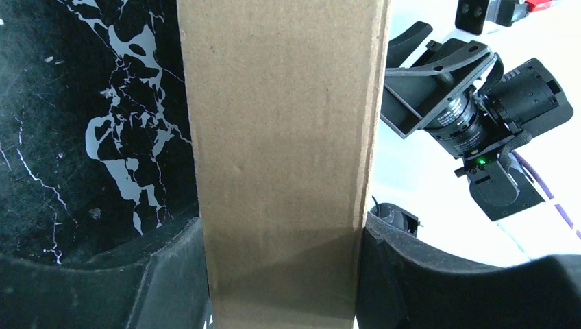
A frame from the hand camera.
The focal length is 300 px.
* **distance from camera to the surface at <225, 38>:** 0.079 m
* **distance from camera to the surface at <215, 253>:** 0.079 m
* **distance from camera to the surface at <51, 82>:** 0.118 m
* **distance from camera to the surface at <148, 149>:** 0.166 m
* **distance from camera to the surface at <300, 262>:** 0.099 m
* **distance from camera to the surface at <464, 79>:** 0.258 m
